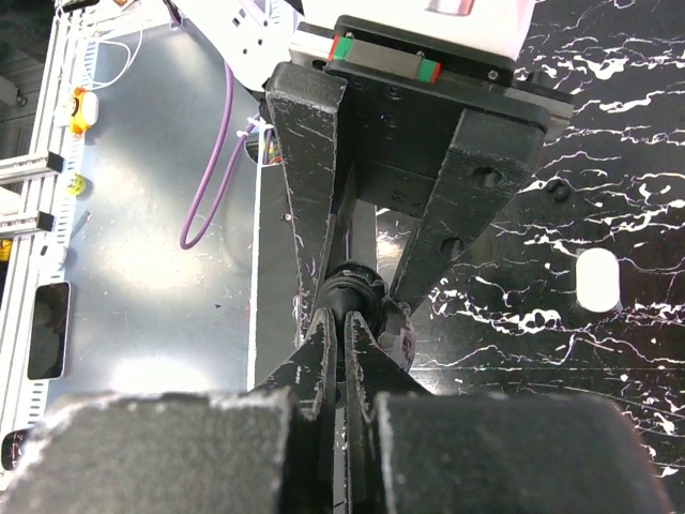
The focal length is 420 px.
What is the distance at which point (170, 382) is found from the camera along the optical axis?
0.569 meters

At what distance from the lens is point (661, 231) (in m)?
0.448

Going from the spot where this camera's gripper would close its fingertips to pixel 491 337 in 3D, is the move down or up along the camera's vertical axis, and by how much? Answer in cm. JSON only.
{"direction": "down", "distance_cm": 6.7}

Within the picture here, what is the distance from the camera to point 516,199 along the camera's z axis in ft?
1.634

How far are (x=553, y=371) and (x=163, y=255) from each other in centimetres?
53.8

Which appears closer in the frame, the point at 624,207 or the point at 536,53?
the point at 624,207

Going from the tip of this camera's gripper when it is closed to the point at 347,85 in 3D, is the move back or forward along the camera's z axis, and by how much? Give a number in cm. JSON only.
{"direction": "back", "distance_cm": 3.8}

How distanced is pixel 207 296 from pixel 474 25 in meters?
0.542

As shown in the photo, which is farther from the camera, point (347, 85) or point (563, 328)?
point (563, 328)

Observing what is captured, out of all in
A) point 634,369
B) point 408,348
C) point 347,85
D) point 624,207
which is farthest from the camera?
point 624,207

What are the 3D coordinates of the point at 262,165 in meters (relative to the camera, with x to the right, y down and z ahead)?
(-0.121, -0.139, 0.605)

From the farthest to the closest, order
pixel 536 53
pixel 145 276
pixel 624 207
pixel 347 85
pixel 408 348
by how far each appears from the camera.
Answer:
1. pixel 145 276
2. pixel 536 53
3. pixel 624 207
4. pixel 408 348
5. pixel 347 85

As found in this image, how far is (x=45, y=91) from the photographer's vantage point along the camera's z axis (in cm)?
77.4

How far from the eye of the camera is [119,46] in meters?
0.744

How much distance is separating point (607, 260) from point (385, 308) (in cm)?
40.8

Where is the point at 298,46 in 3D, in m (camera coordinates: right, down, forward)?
(-0.014, -0.061, 0.118)

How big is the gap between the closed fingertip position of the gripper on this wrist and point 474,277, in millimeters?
374

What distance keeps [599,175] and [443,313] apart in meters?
0.239

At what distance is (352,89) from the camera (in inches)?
4.56

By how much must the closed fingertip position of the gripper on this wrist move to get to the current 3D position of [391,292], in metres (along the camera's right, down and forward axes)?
(0.018, -0.008, 0.007)

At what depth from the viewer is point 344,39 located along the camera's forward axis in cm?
11.1

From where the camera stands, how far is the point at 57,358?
24.73 inches

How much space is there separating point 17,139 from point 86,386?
1.852 m

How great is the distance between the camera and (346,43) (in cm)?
11.1

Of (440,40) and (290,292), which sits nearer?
(440,40)

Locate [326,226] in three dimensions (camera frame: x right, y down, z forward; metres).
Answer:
(-0.007, -0.012, 0.146)

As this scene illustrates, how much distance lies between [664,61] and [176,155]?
66.3cm
